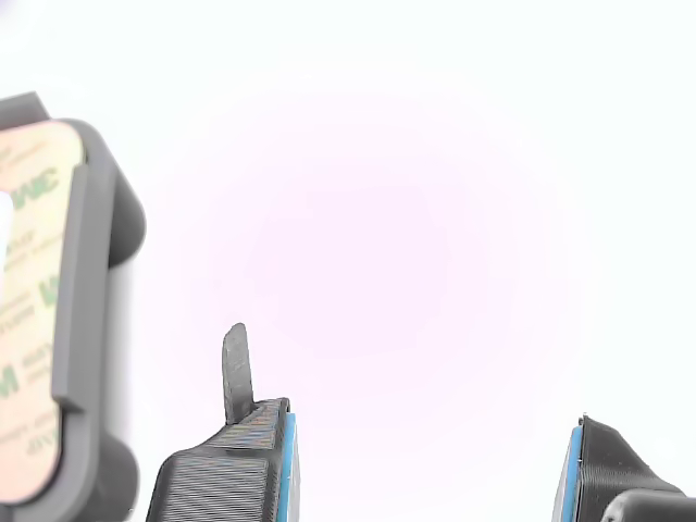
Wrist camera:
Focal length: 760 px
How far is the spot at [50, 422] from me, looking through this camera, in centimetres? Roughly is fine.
24 centimetres
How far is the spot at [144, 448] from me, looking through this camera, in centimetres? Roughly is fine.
29 centimetres
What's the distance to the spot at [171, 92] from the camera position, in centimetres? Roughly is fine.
37 centimetres
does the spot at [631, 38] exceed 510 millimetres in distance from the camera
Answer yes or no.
no
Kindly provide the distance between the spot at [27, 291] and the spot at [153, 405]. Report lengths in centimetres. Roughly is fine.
7 centimetres
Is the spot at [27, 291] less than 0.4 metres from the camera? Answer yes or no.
yes
